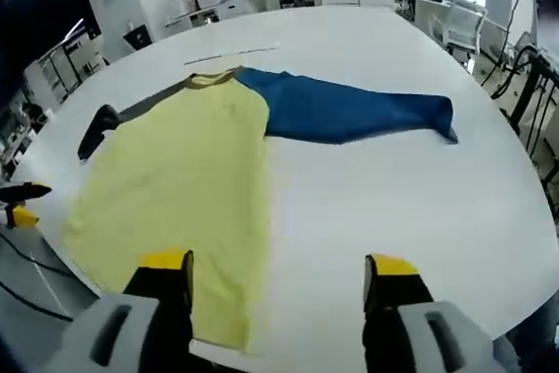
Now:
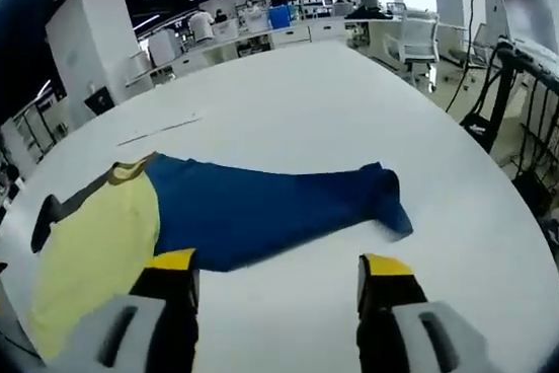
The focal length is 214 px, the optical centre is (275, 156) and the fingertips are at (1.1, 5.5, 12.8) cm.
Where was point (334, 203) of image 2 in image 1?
[405, 114]
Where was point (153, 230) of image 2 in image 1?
[262, 115]
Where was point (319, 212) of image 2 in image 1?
[397, 116]
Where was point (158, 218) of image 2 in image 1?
[266, 108]
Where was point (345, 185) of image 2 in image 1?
[414, 104]
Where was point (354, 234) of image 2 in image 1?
[417, 136]
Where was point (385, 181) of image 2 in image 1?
[444, 105]
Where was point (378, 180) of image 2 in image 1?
[439, 104]
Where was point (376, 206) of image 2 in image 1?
[434, 120]
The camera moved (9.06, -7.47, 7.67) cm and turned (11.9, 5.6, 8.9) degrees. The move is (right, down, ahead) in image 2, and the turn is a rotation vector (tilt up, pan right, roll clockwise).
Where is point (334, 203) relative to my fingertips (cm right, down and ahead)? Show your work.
Match in image 1: (405, 114)
Lens distortion: too large to triangulate
Depth ~ 19.4 cm
Right of the camera ~ 5.6 cm
Down from the camera ~ 4.5 cm
From the fingertips = (right, down, depth) - fingertips = (5.6, 4.5, 19.4) - (1.1, 5.5, 12.8) = (4.5, -1.0, 6.6) cm
Between the fingers? no
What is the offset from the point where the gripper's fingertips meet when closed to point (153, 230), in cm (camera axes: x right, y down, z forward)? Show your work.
Match in image 1: (262, 115)
Lens distortion: too large to triangulate
Depth ~ 20.9 cm
Right of the camera ~ -14.2 cm
Down from the camera ~ 8.7 cm
From the fingertips = (right, down, depth) - fingertips = (-14.2, 8.7, 20.9) - (1.1, 5.5, 12.8) = (-15.3, 3.2, 8.1) cm
Between the fingers? no
